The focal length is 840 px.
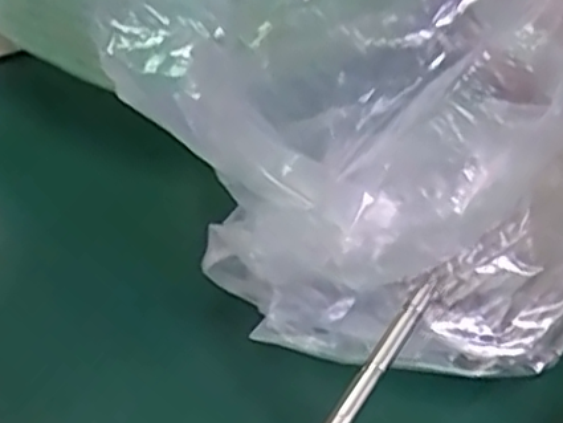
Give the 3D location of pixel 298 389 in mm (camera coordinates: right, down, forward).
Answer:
(7, 65, 308)

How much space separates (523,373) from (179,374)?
0.428 feet

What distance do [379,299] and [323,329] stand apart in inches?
0.92

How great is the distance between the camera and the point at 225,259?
32.5 centimetres

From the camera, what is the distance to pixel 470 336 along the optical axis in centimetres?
29.7

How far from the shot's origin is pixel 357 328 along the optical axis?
30.8cm

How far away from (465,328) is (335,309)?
49 mm

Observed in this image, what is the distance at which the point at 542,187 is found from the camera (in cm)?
29.8

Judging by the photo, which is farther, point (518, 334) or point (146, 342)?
point (146, 342)

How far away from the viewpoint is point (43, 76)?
1.673 ft

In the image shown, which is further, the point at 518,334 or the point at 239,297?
the point at 239,297

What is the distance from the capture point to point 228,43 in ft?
1.183

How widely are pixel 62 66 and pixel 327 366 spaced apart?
264 millimetres

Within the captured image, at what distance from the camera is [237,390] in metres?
0.315

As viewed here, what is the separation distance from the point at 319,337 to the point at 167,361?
0.060 metres

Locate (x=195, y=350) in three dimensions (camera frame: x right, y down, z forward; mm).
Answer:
(-32, 53, 324)

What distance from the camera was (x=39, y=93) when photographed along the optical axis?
0.501 m

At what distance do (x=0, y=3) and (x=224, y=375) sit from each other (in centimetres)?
27.7

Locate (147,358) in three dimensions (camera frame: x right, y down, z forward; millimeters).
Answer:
(-50, 57, 329)

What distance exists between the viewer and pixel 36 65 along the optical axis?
515 mm
